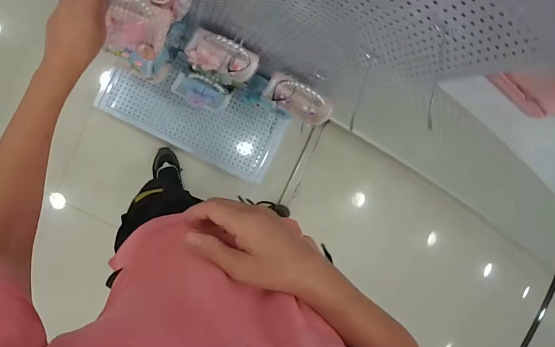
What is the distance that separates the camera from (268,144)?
1.215 meters

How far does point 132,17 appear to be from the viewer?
0.495m

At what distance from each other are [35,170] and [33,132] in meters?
0.039

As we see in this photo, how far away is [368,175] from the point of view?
5.205 feet

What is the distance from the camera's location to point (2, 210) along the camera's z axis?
0.277m

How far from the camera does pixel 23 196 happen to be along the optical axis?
0.991ft

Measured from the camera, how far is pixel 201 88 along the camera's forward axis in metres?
0.925

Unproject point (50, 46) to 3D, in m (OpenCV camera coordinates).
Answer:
(-0.255, -0.149, 0.349)

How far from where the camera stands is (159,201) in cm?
68.1

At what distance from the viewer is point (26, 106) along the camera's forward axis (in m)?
0.323

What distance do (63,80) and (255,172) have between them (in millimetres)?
905

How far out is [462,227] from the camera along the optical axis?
1.993m

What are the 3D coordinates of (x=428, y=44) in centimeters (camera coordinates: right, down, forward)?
(21.4, -16.8, 45.4)

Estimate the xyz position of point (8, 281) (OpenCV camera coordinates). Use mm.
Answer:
(-204, 89, 224)
